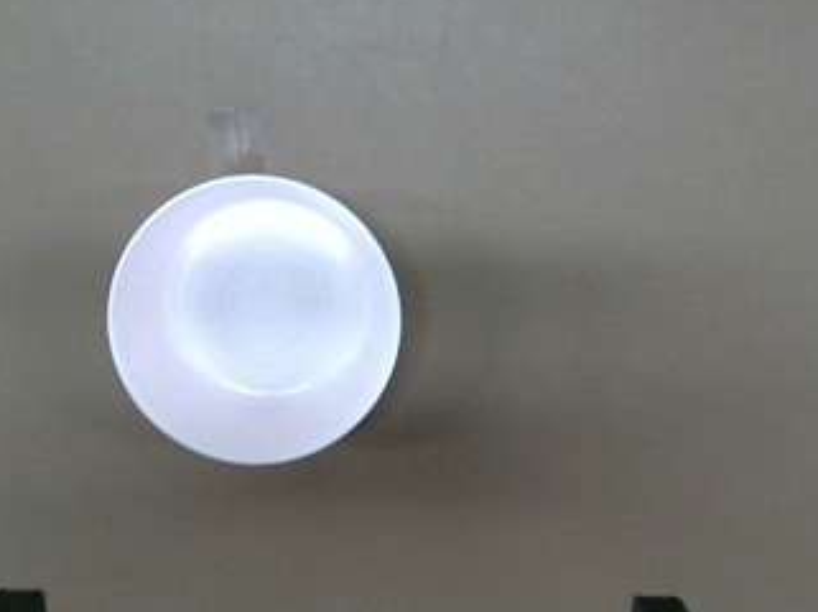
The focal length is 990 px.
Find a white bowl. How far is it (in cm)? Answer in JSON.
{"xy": [253, 294], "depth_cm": 44.3}
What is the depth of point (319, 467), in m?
0.454
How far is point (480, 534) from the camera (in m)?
0.459
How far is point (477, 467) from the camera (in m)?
0.456
